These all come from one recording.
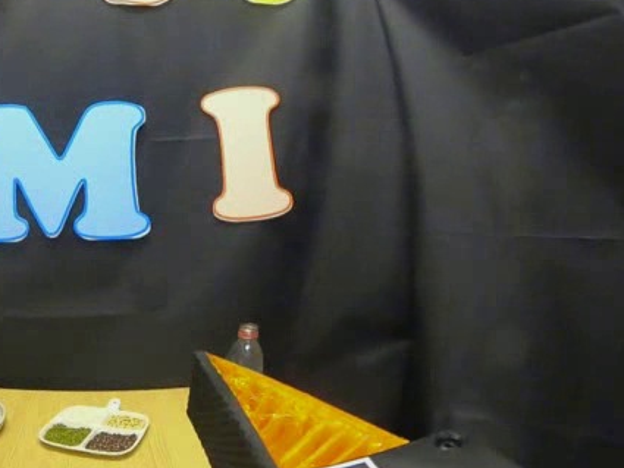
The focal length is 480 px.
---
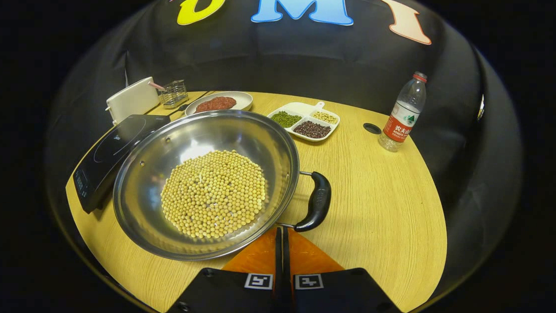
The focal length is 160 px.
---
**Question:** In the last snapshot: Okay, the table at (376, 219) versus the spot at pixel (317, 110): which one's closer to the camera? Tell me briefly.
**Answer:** The closer one is the table at (376, 219).

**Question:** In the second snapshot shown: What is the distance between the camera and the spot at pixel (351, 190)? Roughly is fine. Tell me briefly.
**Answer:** It's 24 centimeters away.

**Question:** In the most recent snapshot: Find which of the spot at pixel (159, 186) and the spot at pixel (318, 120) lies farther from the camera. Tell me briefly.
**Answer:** Probably the spot at pixel (318, 120).

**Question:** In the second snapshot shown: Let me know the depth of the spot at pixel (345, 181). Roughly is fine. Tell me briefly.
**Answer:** Approximately 25 centimeters.

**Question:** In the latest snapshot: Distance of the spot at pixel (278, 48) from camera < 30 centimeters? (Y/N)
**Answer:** N

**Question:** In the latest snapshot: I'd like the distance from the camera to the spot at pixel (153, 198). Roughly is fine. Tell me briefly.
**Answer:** Maybe 19 centimeters.

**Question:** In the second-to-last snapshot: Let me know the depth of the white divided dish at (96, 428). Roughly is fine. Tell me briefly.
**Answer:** Depth: 66 centimeters.

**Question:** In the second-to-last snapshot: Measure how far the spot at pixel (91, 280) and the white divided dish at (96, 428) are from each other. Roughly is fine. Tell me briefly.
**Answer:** approx 34 centimeters

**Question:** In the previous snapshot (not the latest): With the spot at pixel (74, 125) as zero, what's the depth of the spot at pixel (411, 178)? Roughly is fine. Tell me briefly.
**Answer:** By about 17 centimeters.

